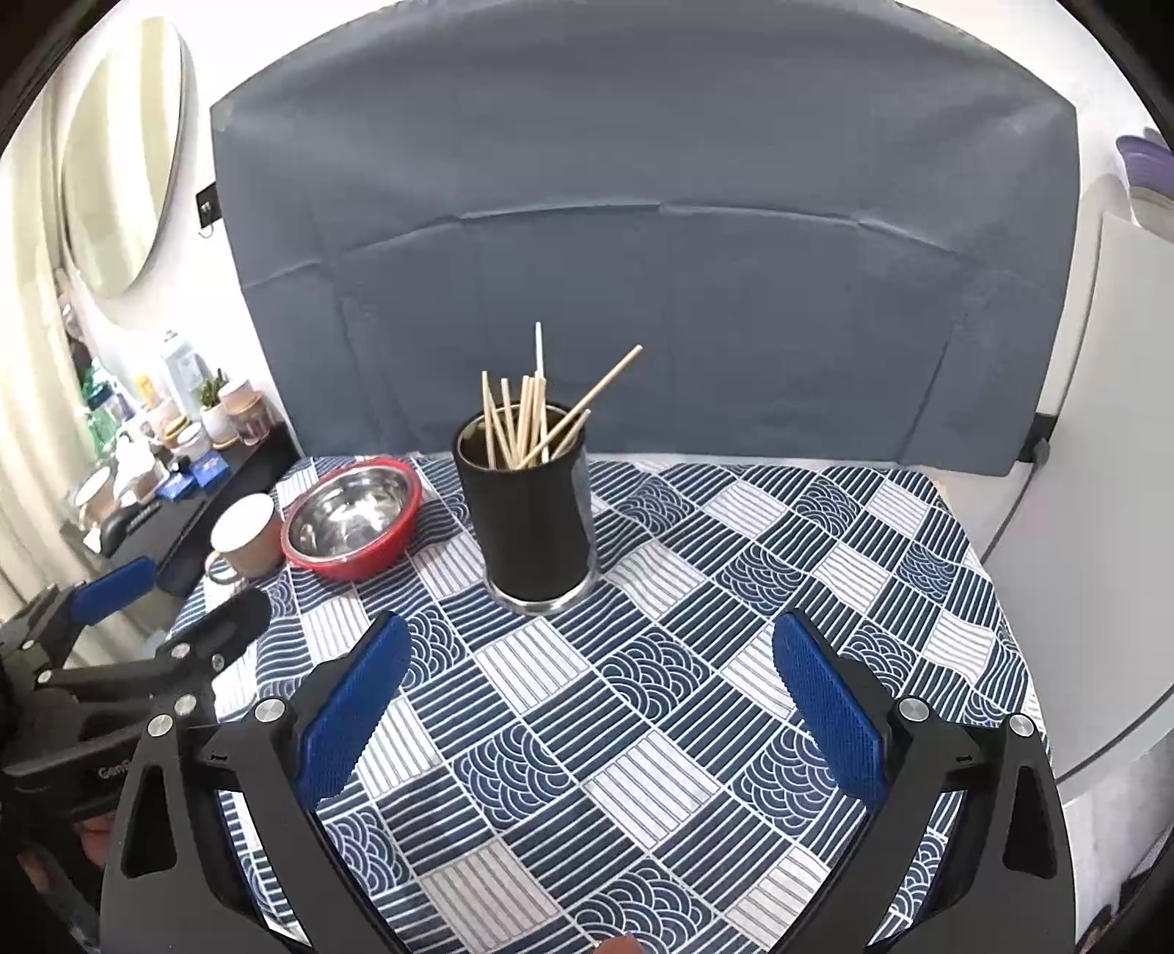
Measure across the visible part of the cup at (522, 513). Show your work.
Actual size ≈ 10.0 cm
Edges: (471, 518), (590, 507)
Size in the image = √((590 − 471)² + (518 − 507)²) = 120 px
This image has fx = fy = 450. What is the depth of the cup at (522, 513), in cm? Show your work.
Depth = focal length × actual size ÷ size in the image = 450 × 10.0 ÷ 120 = 37.5 cm
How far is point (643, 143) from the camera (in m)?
0.34
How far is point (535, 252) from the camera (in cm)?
42.4
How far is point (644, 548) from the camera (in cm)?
46.2
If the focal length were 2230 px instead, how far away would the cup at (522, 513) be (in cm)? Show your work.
Depth = focal length × actual size ÷ size in the image = 2230 × 10.0 ÷ 120 = 185.8 cm
